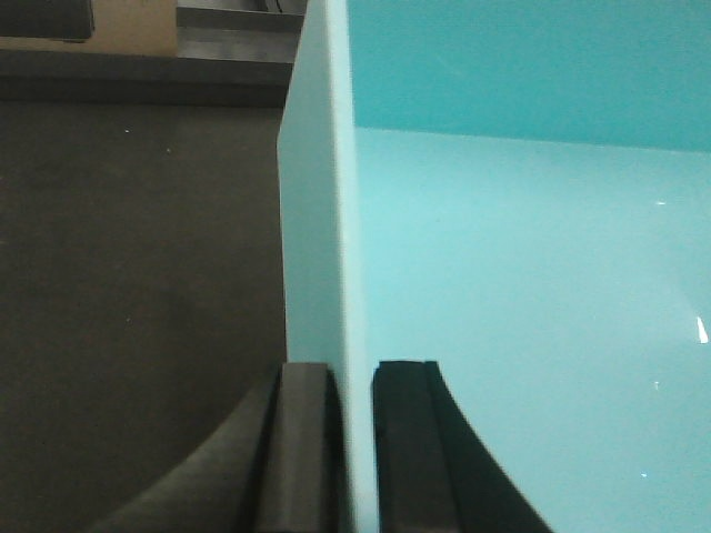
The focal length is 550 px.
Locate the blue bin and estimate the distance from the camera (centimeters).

[533, 334], 22.3 cm

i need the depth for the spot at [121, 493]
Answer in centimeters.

45.4 cm

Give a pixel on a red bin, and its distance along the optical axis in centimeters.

There isn't a red bin in this view.

